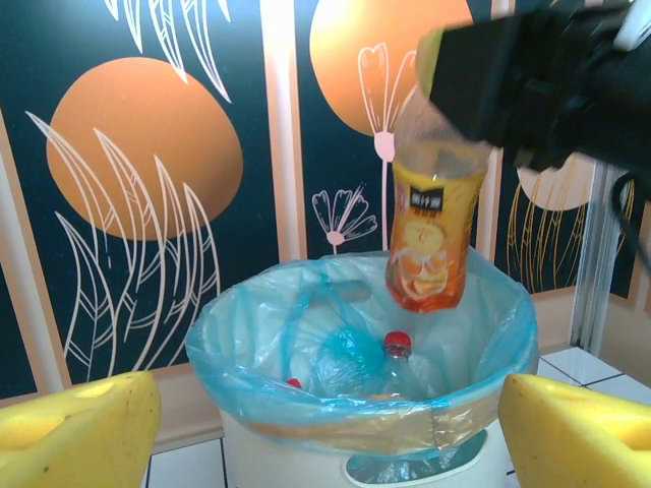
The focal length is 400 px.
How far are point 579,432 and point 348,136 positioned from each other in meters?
0.555

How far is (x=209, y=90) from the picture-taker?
1.690 feet

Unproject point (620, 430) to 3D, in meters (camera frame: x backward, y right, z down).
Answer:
(-0.070, 0.052, 0.033)

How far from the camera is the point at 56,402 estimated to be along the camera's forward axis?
75 millimetres

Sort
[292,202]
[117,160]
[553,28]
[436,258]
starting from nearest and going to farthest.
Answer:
[553,28], [436,258], [117,160], [292,202]

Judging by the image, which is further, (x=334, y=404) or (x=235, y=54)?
(x=235, y=54)

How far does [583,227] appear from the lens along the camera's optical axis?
778mm

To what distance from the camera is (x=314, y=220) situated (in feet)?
1.985

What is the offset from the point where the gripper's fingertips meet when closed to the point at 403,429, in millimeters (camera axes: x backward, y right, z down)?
(-120, 41, 64)

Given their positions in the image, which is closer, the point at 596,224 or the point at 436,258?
the point at 436,258

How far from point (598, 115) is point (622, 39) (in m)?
0.028

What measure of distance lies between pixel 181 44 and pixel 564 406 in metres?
0.549

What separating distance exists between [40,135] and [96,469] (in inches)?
20.79

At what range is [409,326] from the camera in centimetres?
44.9

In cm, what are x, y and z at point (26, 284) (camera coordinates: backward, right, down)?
(-50.9, -37.9, 4.8)

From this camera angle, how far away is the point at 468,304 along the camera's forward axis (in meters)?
0.387

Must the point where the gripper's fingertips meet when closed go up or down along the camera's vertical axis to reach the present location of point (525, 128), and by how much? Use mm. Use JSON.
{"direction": "up", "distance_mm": 86}

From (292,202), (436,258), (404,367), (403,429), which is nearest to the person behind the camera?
(403,429)

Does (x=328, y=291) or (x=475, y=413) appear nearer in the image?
(x=475, y=413)

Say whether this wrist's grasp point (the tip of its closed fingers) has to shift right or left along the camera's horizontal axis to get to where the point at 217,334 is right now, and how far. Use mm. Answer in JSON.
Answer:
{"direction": "left", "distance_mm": 90}

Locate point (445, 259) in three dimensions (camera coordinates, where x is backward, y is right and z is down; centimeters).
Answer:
(-29.0, 8.8, 1.0)

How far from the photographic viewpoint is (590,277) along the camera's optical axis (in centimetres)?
79.4

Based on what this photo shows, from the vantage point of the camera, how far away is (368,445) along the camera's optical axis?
0.217 m

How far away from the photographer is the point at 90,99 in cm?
47.8

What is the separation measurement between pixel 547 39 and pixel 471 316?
0.276 meters

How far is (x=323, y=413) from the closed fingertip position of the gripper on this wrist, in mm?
136

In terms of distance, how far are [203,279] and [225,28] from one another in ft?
1.091
